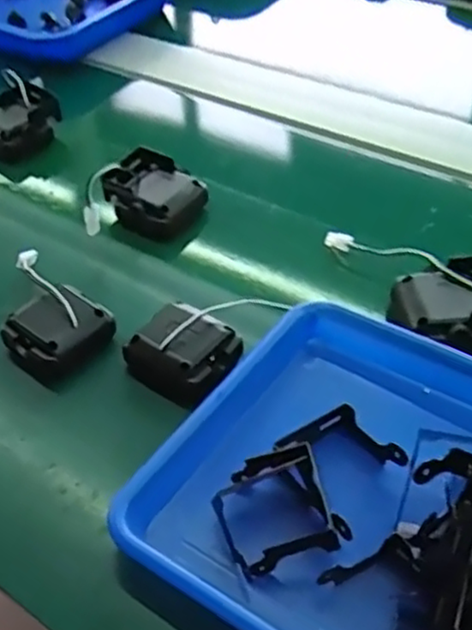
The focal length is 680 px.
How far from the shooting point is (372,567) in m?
0.375

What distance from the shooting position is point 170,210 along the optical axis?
0.625 metres

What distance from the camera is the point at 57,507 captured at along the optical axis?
1.349 ft

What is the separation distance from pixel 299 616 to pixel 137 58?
743 millimetres

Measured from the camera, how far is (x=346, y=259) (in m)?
0.617

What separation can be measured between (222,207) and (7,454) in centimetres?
33.2

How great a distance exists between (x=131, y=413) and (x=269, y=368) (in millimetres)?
103

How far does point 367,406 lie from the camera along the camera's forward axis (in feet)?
1.643

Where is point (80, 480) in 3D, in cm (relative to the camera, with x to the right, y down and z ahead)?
(-10.2, 10.9, 42.9)

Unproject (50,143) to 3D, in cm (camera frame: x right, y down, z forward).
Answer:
(-20.2, -18.3, 75.8)

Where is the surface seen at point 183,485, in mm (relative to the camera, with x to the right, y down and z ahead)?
(-33, 109, 420)

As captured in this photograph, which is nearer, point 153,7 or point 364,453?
point 364,453

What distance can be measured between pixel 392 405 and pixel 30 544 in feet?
0.891

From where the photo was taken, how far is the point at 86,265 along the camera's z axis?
2.039 ft

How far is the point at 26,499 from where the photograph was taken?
410mm

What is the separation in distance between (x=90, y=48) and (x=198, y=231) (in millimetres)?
362

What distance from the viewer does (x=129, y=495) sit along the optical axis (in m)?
0.390

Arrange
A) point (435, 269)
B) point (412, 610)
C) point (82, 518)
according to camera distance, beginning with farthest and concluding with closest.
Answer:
point (435, 269), point (82, 518), point (412, 610)

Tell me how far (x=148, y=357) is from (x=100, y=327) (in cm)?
5.1

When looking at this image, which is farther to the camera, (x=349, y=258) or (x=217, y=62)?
(x=217, y=62)

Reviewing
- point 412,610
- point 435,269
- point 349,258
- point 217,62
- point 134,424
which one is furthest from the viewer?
point 217,62

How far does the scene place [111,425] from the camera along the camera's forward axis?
1.537 feet

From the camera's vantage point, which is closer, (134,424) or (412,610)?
(412,610)
